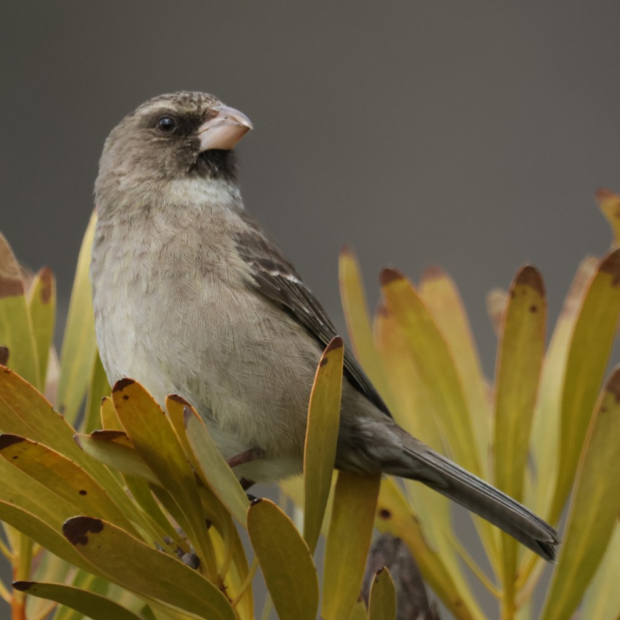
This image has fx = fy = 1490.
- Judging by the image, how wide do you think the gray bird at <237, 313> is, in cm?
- 4.6 cm
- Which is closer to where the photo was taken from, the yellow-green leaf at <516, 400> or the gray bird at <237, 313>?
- the yellow-green leaf
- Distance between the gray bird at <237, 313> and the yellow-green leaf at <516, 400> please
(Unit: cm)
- 8.3 cm
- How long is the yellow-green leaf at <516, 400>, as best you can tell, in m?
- 0.072 m
